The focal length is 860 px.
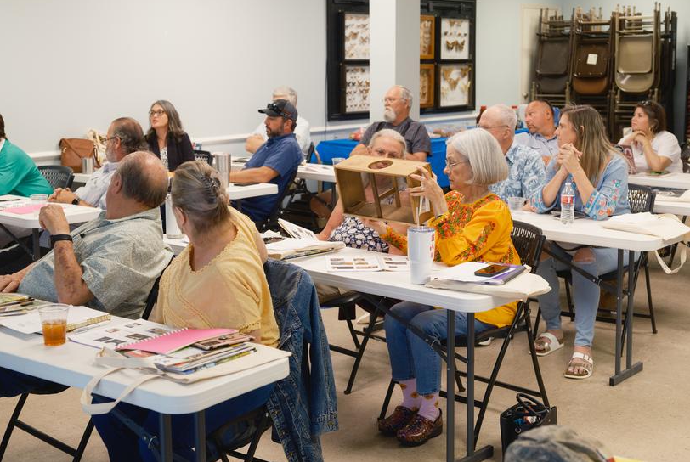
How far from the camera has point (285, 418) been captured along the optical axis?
2.68 metres

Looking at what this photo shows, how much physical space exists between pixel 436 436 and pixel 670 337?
2.02m

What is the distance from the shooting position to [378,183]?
11.8ft

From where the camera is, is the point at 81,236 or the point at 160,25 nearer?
the point at 81,236

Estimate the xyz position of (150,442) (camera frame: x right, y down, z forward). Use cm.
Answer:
(-53, 57, 235)

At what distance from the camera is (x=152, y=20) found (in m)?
7.84

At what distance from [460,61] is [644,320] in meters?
6.31

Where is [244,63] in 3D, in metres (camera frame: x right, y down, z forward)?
(-1.01, -1.69, 8.67)

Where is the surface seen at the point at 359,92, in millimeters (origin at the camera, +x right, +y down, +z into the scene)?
(160, -1581, 9830)

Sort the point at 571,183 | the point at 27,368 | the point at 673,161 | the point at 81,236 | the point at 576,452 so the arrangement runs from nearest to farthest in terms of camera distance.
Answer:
the point at 576,452 → the point at 27,368 → the point at 81,236 → the point at 571,183 → the point at 673,161

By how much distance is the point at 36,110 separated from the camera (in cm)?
709

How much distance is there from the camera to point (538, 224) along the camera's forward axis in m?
4.41

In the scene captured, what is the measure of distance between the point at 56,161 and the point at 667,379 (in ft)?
16.9

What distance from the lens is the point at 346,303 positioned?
150 inches

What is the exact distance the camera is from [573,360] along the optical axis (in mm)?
4412

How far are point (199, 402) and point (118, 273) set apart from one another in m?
1.03

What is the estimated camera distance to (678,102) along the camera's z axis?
1164 centimetres

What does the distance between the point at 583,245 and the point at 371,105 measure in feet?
12.0

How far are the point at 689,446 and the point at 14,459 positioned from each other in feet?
8.98

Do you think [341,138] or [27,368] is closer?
[27,368]

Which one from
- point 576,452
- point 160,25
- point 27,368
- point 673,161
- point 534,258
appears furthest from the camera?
point 160,25

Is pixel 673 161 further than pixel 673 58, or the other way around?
pixel 673 58

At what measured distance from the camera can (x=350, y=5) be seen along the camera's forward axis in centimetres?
957
